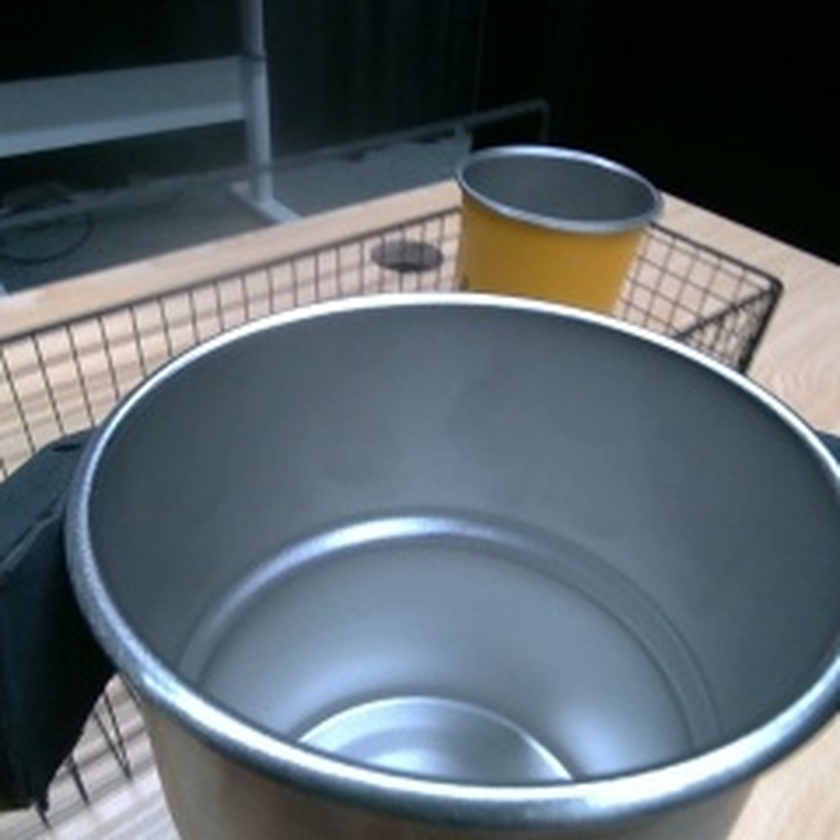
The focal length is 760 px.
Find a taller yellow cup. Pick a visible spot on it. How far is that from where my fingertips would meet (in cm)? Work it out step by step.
Where the fingertips would meet: pixel (440, 463), depth ≈ 11.2 cm
Taller yellow cup: pixel (565, 229), depth ≈ 28.5 cm
Ahead = object depth - fingertip depth = 28.5 - 11.2 = 17.3 cm
Right of the fingertips ≈ 6.4 cm
Down from the fingertips ≈ -7.8 cm
Distance = √(ahead² + right² + down²) = √(17.3² + 6.4² + (-7.8)²) = 20.0 cm
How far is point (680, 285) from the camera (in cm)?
49.8
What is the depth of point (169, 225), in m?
1.948
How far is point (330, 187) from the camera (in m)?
2.173
